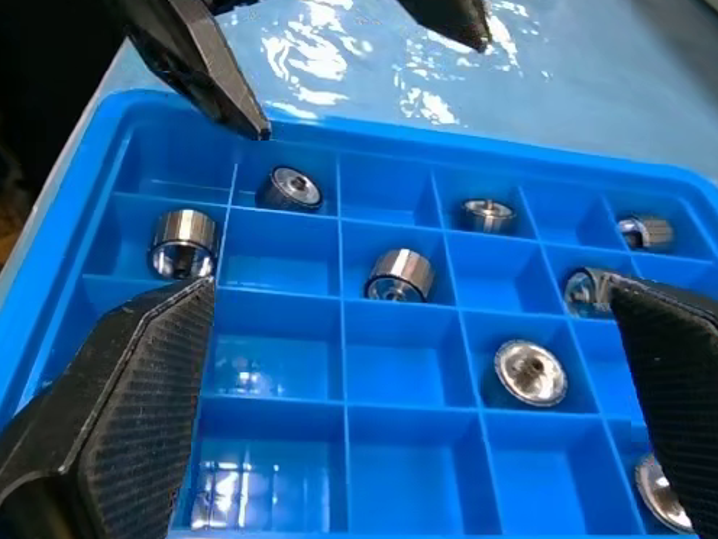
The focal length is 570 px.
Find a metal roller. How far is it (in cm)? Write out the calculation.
Location: (184, 247)
Edge pixels: (151, 244), (217, 244)
Size in pixels = 217 − 151 = 66 px
True size ≈ 3.0 cm
Depth = focal length × true size / size in pixels = 570 × 3.0 / 66 = 25.9 cm
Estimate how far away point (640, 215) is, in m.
0.341
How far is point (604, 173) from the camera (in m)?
0.329
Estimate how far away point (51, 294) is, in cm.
20.5
